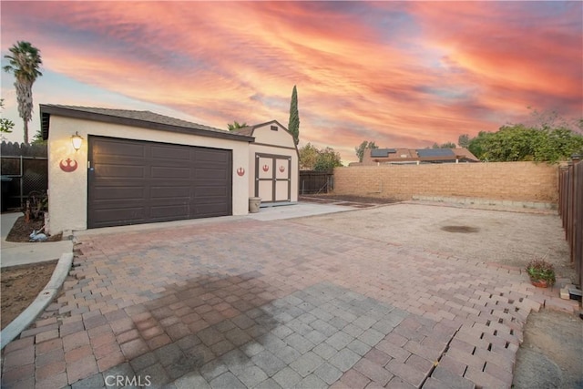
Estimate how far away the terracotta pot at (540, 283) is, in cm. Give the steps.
Edges: (531, 282), (548, 284)
True size ≈ 24.7 cm
Size in pixels = √((548 - 531)² + (284 - 282)²) = 17 px
Focal length ≈ 260 px
Depth = focal length · true size / size in pixels = 260 · 24.7 / 17 = 377.8 cm
